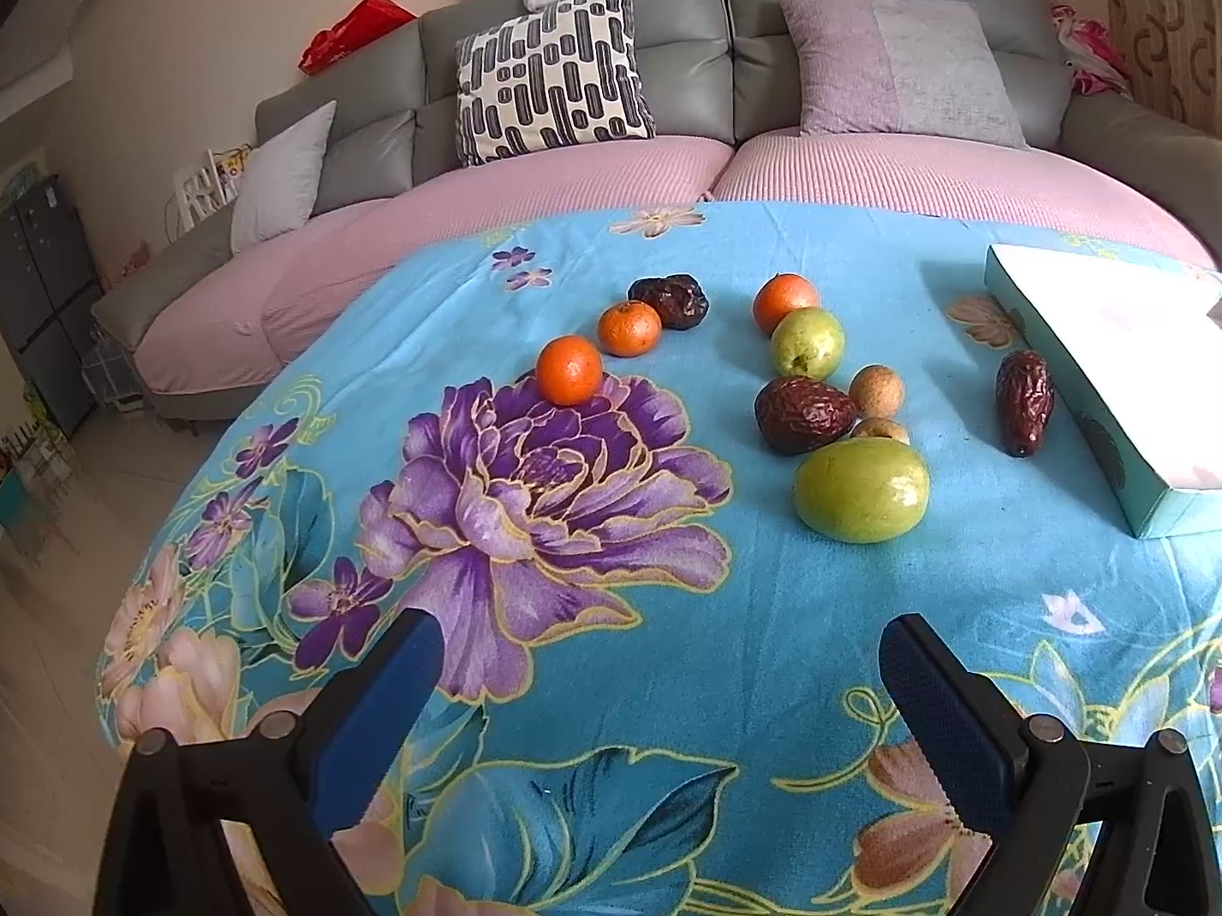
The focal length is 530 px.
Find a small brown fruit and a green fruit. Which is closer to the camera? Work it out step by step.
Small brown fruit: pixel (879, 391), depth ≈ 22.3 cm
Green fruit: pixel (864, 488), depth ≈ 17.3 cm
Comparison: 17.3 < 22.3
Closer to the camera: green fruit
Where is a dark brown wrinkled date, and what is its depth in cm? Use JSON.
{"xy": [1026, 395], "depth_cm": 19.8}
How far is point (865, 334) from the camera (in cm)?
28.6
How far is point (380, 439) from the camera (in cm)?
26.9
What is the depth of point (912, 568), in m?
0.173
